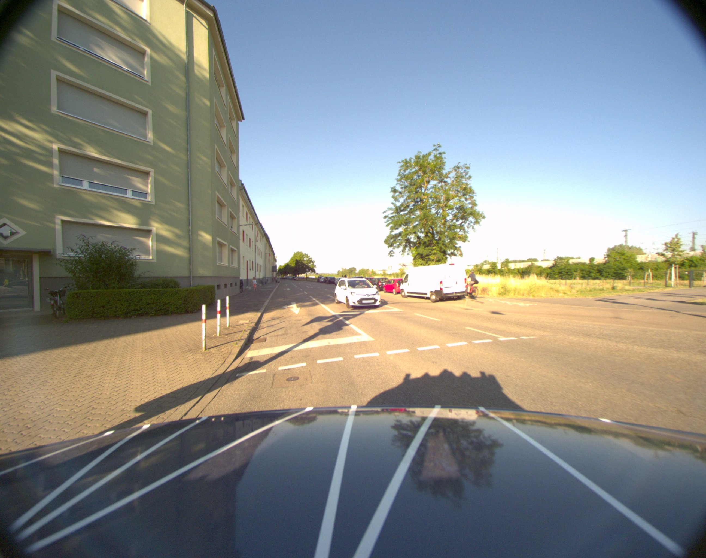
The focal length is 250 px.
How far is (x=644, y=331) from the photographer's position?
7629 millimetres

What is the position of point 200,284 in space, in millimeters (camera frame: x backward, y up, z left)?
(-14100, -124, 8732)

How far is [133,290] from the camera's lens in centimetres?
974

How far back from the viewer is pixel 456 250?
89.3 ft

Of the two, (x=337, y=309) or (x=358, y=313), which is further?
(x=337, y=309)

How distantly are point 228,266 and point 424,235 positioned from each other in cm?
1858

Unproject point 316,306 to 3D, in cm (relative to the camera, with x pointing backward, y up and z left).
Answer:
(-1406, -138, 218)

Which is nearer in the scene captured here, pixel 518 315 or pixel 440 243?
pixel 518 315

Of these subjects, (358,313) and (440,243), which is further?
(440,243)

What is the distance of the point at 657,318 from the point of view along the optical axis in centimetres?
929

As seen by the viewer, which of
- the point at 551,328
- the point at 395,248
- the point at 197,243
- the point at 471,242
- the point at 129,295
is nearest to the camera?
the point at 551,328

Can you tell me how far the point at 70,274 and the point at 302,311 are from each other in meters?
8.35

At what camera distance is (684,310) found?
10.6m

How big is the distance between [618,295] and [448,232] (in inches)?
542

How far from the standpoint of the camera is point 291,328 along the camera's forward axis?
8.49 m

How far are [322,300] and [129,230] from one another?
35.6 ft

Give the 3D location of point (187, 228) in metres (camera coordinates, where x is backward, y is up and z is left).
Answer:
(-13.52, 2.88, 9.11)

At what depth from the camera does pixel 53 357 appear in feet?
17.3

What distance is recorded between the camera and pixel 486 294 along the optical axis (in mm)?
17866

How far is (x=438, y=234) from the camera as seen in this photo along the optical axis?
26983 mm

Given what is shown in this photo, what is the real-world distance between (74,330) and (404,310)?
39.4ft

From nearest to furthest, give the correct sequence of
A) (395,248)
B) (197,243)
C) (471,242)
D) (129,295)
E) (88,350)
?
(88,350) < (129,295) < (197,243) < (471,242) < (395,248)

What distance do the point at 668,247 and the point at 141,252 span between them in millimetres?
46128
